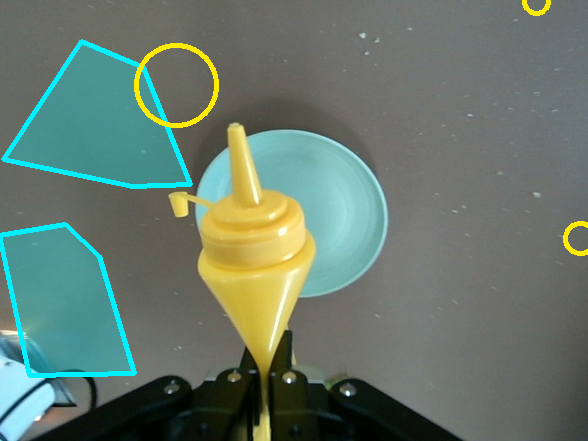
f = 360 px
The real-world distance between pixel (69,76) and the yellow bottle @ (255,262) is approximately 338 millimetres.
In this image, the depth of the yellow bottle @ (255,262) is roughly 117 millimetres.
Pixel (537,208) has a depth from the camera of 359 millimetres.
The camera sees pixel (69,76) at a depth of 338 millimetres.
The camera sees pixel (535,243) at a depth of 380 millimetres.
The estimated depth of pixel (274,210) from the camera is 121 millimetres.
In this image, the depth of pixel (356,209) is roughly 370 millimetres.
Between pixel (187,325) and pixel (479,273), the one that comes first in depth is pixel (479,273).
